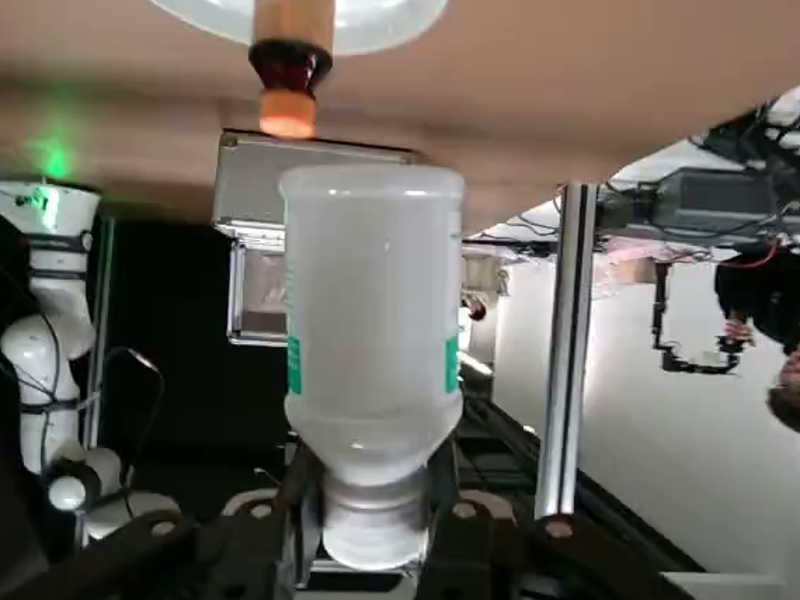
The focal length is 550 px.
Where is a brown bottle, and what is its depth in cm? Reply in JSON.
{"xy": [291, 48], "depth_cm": 27.6}
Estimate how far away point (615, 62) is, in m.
0.41
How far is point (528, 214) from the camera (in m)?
1.16
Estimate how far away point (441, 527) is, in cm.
10.2
